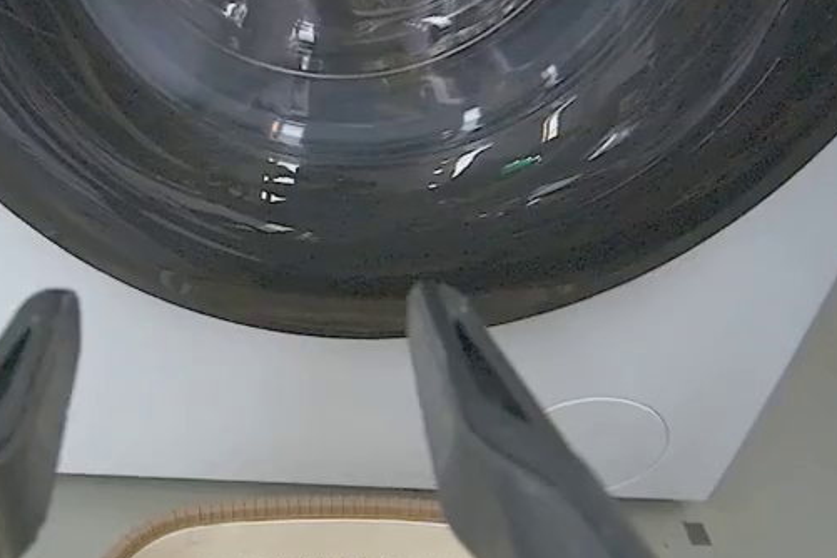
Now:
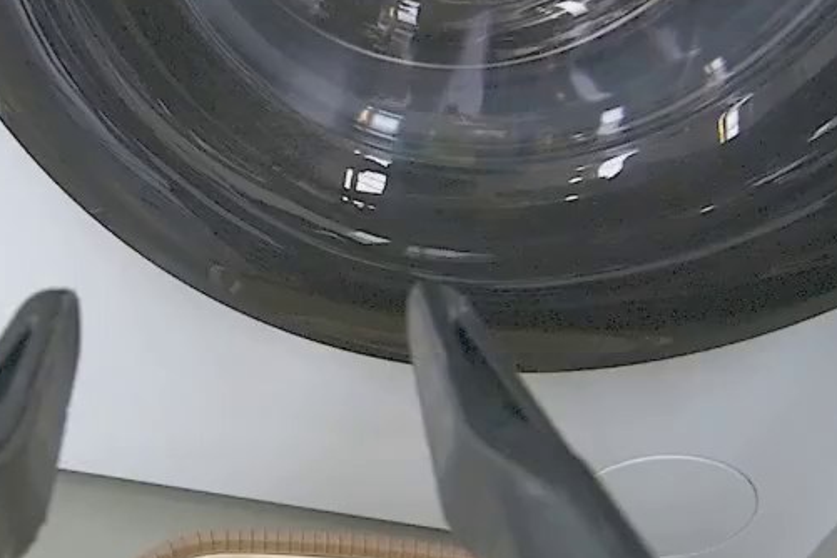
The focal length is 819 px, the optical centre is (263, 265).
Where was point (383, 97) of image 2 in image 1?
[294, 109]
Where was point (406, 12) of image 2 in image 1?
[306, 32]
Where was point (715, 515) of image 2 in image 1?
[635, 446]
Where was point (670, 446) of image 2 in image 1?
[585, 389]
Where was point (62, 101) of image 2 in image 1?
[12, 143]
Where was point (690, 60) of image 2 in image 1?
[549, 56]
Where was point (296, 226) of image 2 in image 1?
[229, 231]
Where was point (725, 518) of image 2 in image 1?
[644, 448]
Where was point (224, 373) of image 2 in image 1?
[185, 367]
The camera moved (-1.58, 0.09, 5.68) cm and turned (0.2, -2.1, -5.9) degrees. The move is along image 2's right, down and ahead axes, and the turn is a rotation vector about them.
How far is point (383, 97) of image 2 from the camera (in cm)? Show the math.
In image 1: (294, 109)
Lens distortion: small
With the camera's turn undone = (294, 109) rotated by (-0.2, 2.1, 5.9) degrees = (340, 117)
Disparity in x = 340 - 383 = -43 px
Pixels from centre = 340 - 263 = 77 px
Depth = (focal length · move right - pixels from centre · move ahead) / disparity = (819 · (-1.58) - 77 · 5.68) / (-43) = (-1294.02 - 437.36) / (-43) = -1731.38 / (-43) = 40.3 cm
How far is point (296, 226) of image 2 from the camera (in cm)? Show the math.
In image 1: (229, 231)
Lens distortion: small
With the camera's turn undone = (229, 231) rotated by (-0.2, 2.1, 5.9) degrees = (263, 232)
Disparity in x = 263 - 296 = -33 px
Pixels from centre = 263 - 263 = 0 px
Depth = (focal length · move right - pixels from centre · move ahead) / disparity = (819 · (-1.58) - 0 · 5.68) / (-33) = (-1294.02 - 0) / (-33) = -1294.02 / (-33) = 39.2 cm
